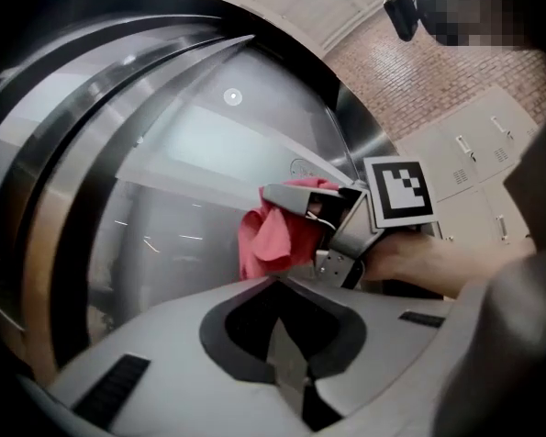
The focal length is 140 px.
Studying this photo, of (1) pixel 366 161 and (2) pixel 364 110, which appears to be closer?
(1) pixel 366 161

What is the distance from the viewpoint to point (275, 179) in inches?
10.14

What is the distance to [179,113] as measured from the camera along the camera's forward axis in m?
0.169

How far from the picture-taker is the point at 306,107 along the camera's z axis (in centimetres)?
50.1

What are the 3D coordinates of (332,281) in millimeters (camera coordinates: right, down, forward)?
(58, 61, 123)

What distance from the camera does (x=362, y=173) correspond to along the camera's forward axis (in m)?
0.577

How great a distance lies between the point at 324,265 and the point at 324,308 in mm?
66

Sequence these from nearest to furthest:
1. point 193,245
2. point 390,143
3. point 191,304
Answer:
point 191,304 → point 193,245 → point 390,143

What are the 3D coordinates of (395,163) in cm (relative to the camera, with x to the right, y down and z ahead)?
(10.9, -4.6, 9.3)

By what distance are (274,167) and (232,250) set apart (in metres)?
0.180

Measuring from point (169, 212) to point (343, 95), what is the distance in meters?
1.219

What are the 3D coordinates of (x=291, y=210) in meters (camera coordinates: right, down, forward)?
(0.020, -0.008, 0.149)

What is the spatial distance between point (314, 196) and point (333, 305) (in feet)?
0.337

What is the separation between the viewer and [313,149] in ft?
1.292

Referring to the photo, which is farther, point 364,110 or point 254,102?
point 364,110

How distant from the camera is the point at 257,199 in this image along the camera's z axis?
0.219 metres

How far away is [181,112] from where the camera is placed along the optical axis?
0.561 feet

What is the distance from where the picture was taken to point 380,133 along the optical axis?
545 mm

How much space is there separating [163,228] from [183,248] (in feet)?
0.107

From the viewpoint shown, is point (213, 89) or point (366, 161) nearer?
point (366, 161)

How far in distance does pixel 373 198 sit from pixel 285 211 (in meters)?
0.088

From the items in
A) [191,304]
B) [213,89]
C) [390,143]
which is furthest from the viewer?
[390,143]

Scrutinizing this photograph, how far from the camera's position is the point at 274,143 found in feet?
0.954
